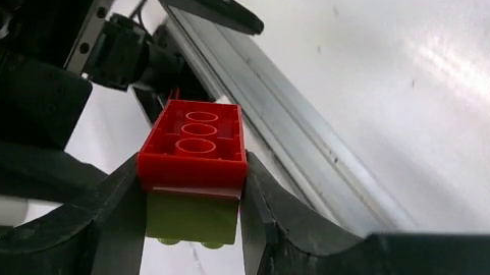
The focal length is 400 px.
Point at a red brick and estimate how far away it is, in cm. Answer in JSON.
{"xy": [193, 144], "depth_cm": 12.7}
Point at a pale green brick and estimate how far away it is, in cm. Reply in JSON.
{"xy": [193, 218], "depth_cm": 12.5}
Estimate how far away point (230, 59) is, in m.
0.51
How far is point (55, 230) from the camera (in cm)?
7.6
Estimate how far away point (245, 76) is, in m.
0.48
